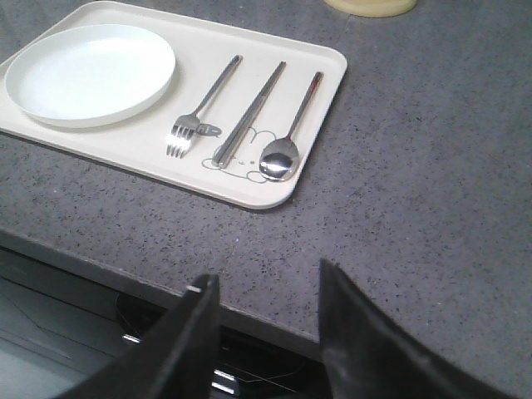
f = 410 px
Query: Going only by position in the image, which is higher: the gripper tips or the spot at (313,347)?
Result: the gripper tips
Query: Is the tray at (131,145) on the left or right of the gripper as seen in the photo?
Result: left
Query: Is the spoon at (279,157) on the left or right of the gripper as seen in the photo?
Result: right
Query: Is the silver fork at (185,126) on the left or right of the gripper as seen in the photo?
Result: left
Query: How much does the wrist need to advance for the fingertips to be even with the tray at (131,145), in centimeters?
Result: 30.6 cm
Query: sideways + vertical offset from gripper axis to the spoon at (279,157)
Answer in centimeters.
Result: right 1.1 cm, down 4.0 cm
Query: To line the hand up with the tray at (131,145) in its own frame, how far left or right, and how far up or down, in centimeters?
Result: left 13.9 cm, down 3.2 cm
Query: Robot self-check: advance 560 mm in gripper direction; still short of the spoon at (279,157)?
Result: no
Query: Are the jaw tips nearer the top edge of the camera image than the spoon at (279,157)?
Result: no
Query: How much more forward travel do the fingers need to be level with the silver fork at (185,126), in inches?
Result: 12.5 in
